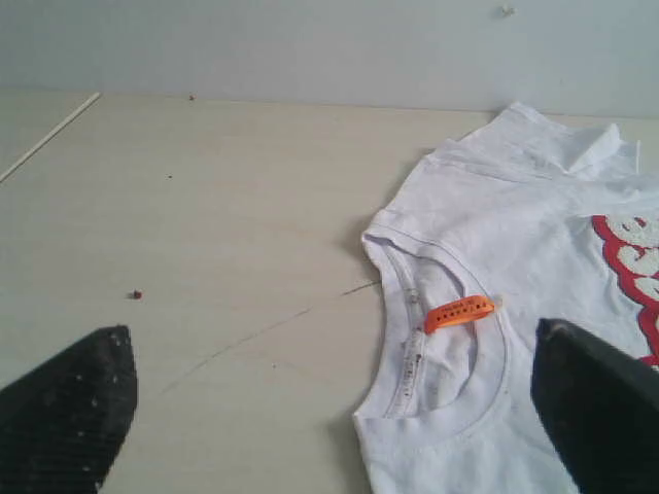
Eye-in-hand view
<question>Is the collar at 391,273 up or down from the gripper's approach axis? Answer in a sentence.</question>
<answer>In gripper coordinates, pointing straight at the collar at 391,273 requires the gripper to move down.</answer>
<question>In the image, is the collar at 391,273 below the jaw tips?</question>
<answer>No.</answer>
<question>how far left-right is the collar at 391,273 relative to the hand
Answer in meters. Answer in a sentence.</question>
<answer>To be in line with the collar at 391,273, the fingertips should slide 0.049 m right.</answer>
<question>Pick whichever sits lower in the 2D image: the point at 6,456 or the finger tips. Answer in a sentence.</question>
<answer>The point at 6,456 is lower in the 2D image.</answer>
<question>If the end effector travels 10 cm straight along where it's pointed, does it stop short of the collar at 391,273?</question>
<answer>Yes.</answer>
